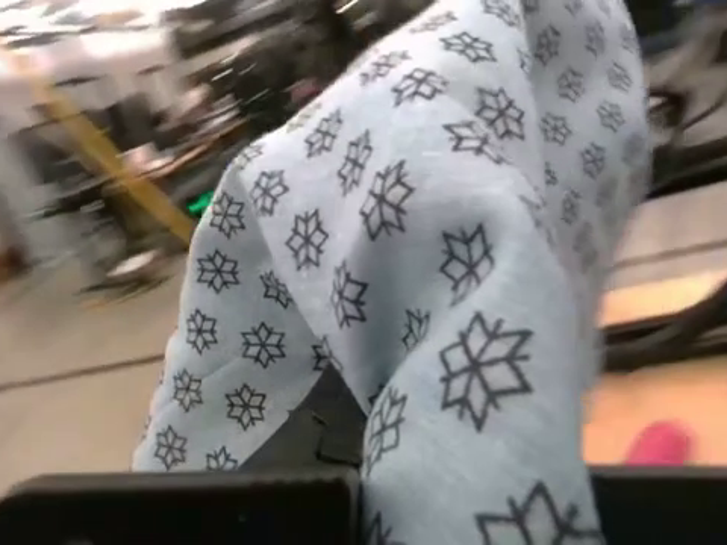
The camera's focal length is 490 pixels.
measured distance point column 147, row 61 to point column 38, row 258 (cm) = 234.2
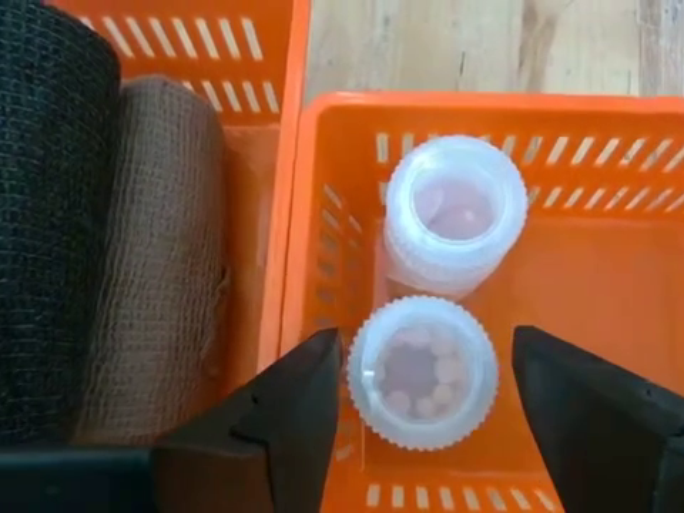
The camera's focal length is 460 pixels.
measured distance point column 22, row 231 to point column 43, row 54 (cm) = 4.0
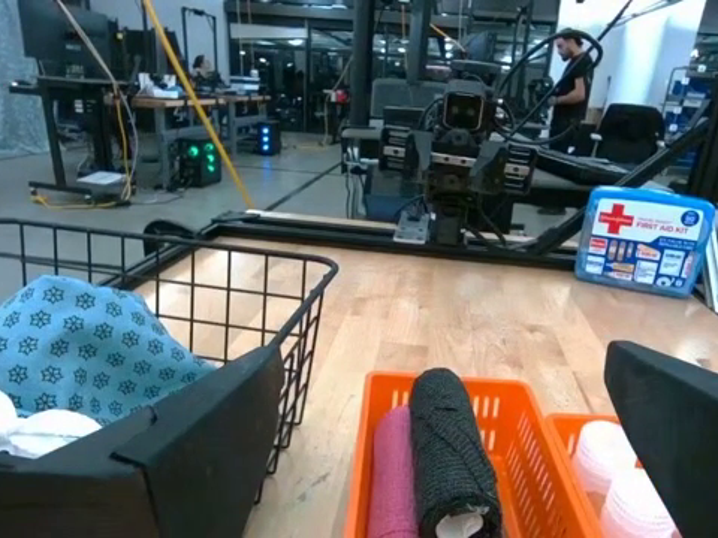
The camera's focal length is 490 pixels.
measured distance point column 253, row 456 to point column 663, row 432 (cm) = 7.5
